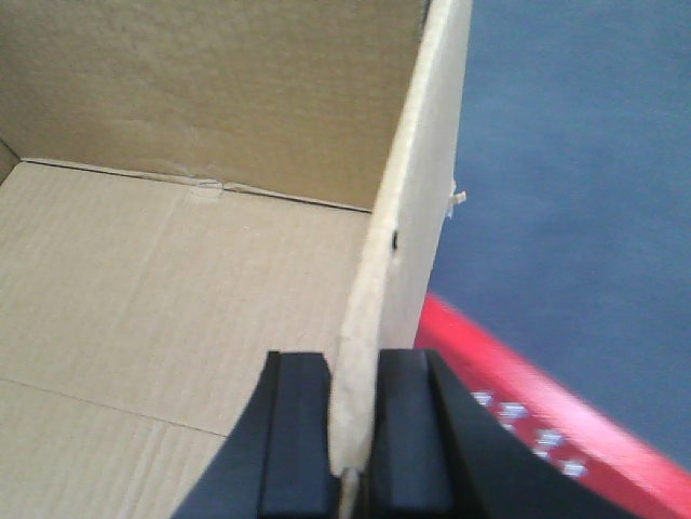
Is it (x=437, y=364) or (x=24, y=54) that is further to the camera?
(x=24, y=54)

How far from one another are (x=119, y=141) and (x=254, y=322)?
153mm

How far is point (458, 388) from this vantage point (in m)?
0.093

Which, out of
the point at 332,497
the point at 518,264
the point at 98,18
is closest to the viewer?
the point at 332,497

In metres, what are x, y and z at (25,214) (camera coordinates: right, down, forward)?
(-0.220, -0.018, 0.372)

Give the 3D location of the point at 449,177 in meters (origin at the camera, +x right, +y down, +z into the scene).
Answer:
(0.058, -0.034, 0.292)

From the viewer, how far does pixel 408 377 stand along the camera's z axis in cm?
9.7

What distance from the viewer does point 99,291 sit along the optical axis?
33.3 cm

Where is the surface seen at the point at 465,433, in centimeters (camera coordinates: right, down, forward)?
(1.8, 2.8, 7.9)

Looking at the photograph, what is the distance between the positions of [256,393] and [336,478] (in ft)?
0.075

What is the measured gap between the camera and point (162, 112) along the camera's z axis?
0.320 metres

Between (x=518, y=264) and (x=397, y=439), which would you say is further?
(x=518, y=264)

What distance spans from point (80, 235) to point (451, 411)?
0.334 metres

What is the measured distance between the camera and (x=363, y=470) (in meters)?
0.083

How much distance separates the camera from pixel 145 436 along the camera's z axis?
28.4 cm

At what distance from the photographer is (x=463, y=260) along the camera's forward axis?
0.461m

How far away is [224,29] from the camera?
256 mm

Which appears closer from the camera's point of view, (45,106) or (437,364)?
(437,364)

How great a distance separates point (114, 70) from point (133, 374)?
17.0 centimetres

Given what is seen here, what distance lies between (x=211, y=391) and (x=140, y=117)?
16.9 centimetres

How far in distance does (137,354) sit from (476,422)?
0.882ft

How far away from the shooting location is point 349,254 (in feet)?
1.087

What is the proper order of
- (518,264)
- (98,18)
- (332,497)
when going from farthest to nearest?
(518,264), (98,18), (332,497)
